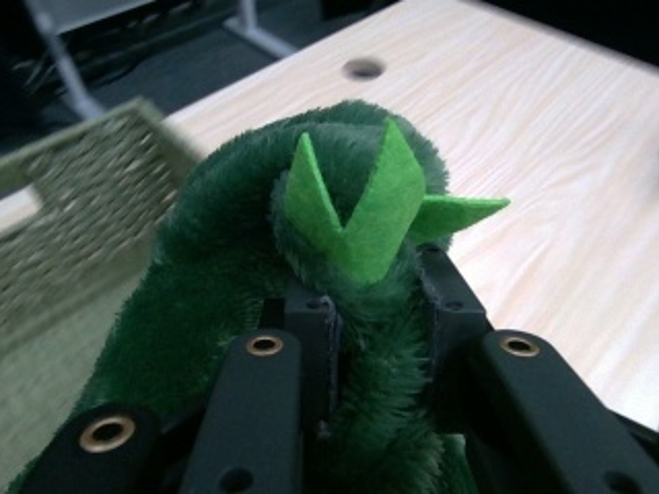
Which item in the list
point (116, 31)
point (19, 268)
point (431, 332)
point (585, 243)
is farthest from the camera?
point (116, 31)

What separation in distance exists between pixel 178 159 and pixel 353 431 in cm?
27.2

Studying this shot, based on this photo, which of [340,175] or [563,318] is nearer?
[340,175]

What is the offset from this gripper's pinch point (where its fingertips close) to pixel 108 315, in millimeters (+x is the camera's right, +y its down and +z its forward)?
(-172, 43, 214)

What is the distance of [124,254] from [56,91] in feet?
5.676

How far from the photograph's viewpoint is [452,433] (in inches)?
3.22

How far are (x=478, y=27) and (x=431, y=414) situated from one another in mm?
651

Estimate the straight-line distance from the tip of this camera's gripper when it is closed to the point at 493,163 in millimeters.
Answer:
373

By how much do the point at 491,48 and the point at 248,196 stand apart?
57.5 centimetres

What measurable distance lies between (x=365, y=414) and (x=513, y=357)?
28 mm

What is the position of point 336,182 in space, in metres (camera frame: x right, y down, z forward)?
(0.001, -0.014, 0.093)

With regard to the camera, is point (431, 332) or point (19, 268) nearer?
point (431, 332)

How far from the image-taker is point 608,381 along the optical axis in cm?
30.7

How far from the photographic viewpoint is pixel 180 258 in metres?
0.117

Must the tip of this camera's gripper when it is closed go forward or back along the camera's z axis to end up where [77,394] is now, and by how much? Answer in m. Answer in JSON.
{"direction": "forward", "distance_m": 0.178}

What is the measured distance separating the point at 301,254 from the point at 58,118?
187.3cm

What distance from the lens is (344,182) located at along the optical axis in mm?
93

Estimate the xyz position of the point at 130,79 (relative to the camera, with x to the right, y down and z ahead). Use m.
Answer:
(-0.795, -0.671, 1.771)

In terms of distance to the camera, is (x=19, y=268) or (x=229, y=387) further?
(x=19, y=268)

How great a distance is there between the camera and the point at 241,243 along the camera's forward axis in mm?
113

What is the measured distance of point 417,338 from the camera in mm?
84

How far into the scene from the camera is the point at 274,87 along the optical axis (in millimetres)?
519

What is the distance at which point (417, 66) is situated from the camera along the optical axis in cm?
54.8

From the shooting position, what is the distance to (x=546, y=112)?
0.495 metres

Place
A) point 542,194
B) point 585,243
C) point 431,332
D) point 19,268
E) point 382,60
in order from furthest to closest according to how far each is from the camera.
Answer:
point 382,60
point 542,194
point 585,243
point 19,268
point 431,332

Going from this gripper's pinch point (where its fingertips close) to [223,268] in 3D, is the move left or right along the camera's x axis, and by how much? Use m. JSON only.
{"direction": "left", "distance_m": 0.035}

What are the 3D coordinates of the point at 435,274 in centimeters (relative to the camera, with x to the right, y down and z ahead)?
(2.1, 0.6, 9.1)
